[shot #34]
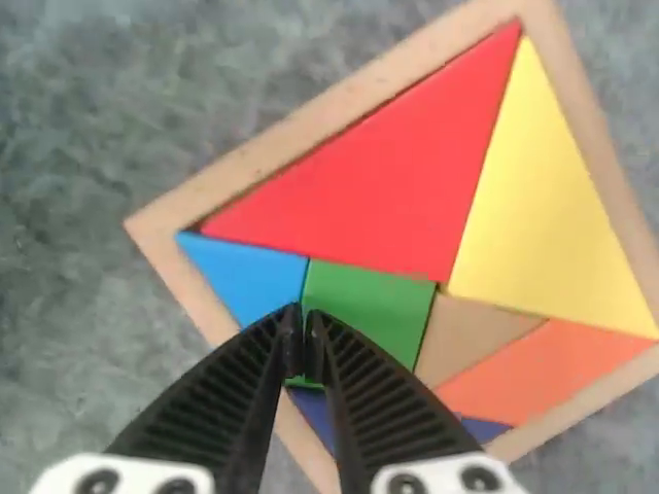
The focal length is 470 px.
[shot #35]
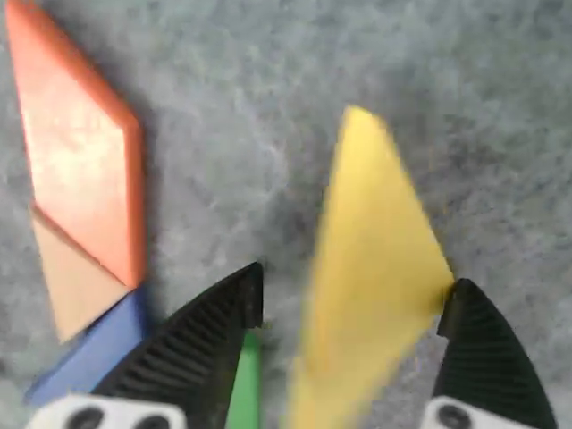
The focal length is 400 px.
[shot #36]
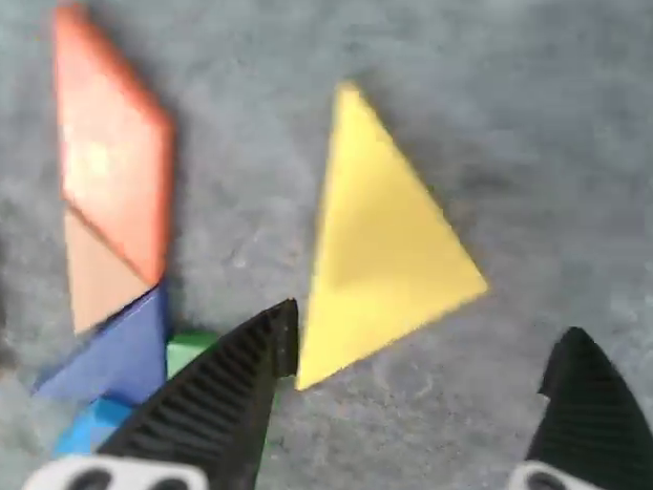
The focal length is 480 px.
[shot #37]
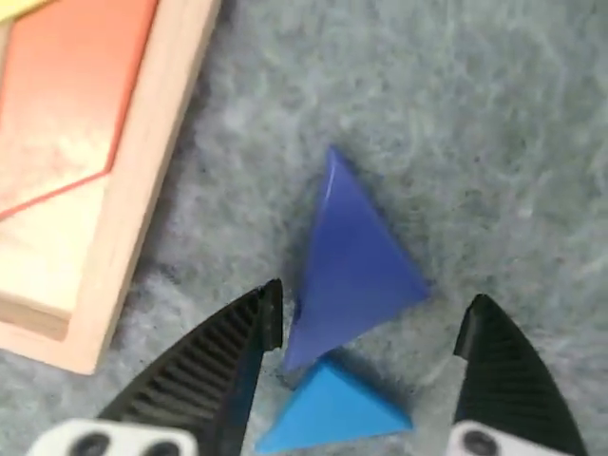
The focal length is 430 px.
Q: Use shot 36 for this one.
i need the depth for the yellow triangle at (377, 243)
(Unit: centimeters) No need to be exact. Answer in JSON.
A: {"result_cm": 14}
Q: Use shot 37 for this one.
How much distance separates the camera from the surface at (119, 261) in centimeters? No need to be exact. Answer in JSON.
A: {"result_cm": 11}
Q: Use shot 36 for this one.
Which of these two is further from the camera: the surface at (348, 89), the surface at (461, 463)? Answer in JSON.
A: {"result": "surface at (461, 463)"}
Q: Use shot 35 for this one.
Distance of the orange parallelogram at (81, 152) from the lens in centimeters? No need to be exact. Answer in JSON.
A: {"result_cm": 10}
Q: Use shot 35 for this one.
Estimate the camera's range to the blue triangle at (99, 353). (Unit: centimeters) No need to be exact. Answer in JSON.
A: {"result_cm": 12}
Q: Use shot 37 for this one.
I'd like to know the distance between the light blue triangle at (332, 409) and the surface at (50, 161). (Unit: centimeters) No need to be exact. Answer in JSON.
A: {"result_cm": 10}
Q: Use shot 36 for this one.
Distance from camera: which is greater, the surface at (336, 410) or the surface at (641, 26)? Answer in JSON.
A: {"result": "surface at (336, 410)"}
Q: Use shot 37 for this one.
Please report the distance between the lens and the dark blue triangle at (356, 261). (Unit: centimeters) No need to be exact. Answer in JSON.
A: {"result_cm": 11}
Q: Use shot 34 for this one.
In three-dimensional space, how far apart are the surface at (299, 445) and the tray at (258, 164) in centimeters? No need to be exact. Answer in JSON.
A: {"result_cm": 8}
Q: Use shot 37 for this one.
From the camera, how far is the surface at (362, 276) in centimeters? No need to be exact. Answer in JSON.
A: {"result_cm": 11}
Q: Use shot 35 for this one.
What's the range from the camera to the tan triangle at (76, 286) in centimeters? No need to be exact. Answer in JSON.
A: {"result_cm": 12}
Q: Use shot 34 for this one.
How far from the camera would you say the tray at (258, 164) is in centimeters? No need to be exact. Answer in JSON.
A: {"result_cm": 12}
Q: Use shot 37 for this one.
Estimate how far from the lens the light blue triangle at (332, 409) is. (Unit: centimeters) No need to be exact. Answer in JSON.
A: {"result_cm": 12}
